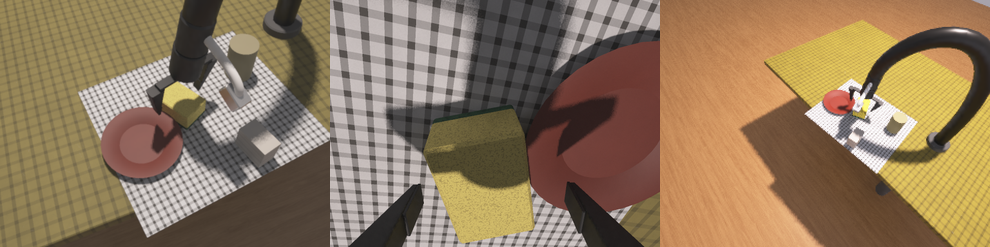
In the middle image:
whats closer to the camera the sponge at pixel (482, 172) or the plate at pixel (601, 131)
=> sponge
Say the depth of pixel (380, 208). (Unit: cm) Roughly is fine. Leave out the unit.
=> 19
How far does pixel (485, 194) lie from the point of view of this shot? (Unit: cm) Roughly is fine. Leave out the unit.
=> 14
How far off is pixel (333, 173) from whoever took this picture? (Unit: cm) Roughly is fine. Leave out the unit.
=> 17
